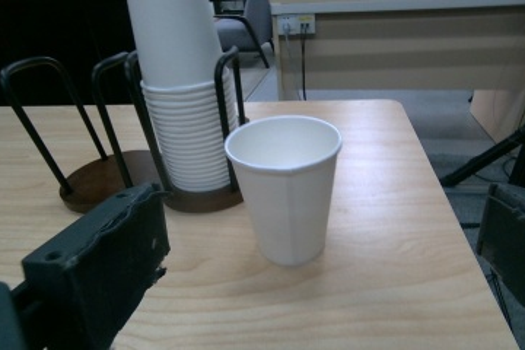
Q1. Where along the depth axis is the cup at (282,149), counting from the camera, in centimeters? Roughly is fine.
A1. Estimated at 24 centimeters.

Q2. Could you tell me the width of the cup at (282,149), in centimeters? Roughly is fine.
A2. I'd estimate 6 centimeters.

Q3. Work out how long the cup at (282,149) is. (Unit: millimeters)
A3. It's about 107 millimeters long.

